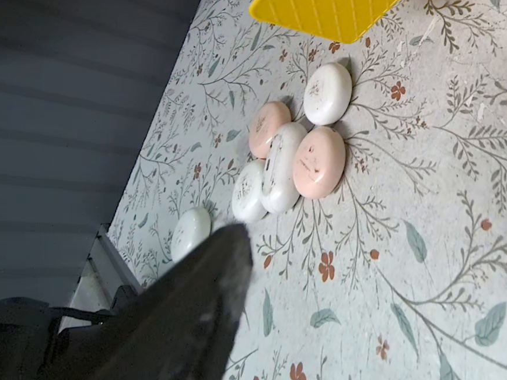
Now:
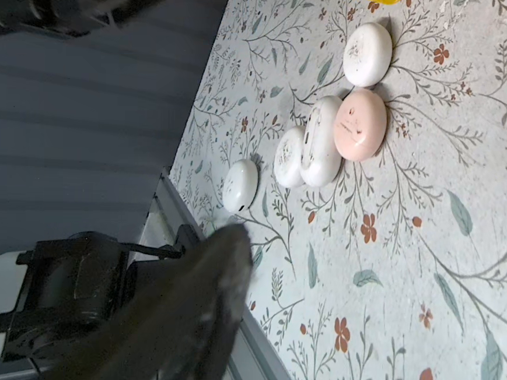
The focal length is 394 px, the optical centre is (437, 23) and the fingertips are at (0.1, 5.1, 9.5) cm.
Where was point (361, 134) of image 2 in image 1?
[319, 173]
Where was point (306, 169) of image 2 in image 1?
[266, 196]
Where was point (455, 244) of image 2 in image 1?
[410, 272]
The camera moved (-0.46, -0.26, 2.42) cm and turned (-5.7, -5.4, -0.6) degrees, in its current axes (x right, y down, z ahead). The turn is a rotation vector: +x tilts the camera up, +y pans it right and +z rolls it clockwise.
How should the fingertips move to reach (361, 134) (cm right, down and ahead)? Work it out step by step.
Match in image 1: (319, 173)
Lens distortion: small, but non-square pixels can throw off triangulation
Depth by eye ≈ 28.2 cm
Right of the camera ≈ -5.4 cm
Down from the camera ≈ 7.4 cm
From the fingertips = (right, down, depth) − fingertips = (-5.4, 7.4, 28.2) − (0.1, 5.1, 9.5) = (-5.5, 2.3, 18.7) cm
If I closed now, would that point be between the fingertips? no
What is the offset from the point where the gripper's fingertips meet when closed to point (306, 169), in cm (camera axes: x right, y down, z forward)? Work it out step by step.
Match in image 1: (266, 196)
Lens distortion: small, but non-square pixels can throw off triangulation
Depth by eye ≈ 31.0 cm
Right of the camera ≈ -10.4 cm
Down from the camera ≈ 10.8 cm
From the fingertips = (right, down, depth) − fingertips = (-10.4, 10.8, 31.0) − (0.1, 5.1, 9.5) = (-10.5, 5.7, 21.5) cm
If I closed now, would that point be between the fingertips? no
